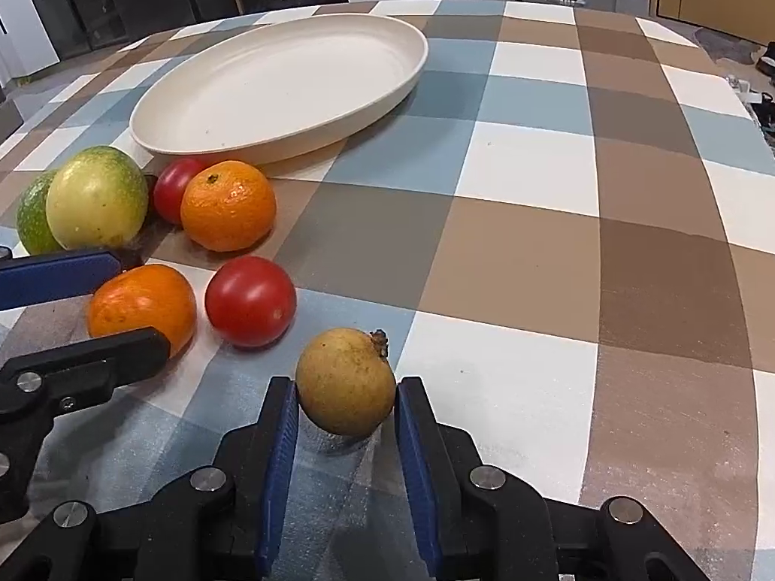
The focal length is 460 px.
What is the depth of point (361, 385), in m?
0.116
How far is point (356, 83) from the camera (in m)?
0.303
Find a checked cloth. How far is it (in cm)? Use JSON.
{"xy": [624, 181], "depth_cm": 20.1}
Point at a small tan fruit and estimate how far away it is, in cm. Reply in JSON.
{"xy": [346, 380], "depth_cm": 11.7}
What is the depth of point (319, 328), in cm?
17.8
